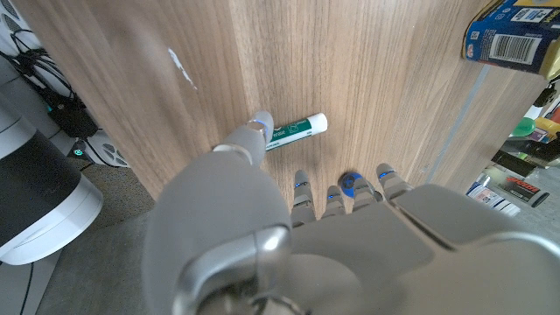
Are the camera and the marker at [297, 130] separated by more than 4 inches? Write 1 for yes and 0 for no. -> 1
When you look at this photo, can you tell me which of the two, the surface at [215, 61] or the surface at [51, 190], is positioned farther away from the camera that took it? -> The surface at [51, 190]
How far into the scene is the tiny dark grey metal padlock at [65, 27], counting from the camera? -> This photo doesn't show any tiny dark grey metal padlock.
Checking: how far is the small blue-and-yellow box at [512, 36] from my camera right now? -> 7.8 inches
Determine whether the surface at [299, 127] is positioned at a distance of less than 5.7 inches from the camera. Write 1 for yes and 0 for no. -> 0
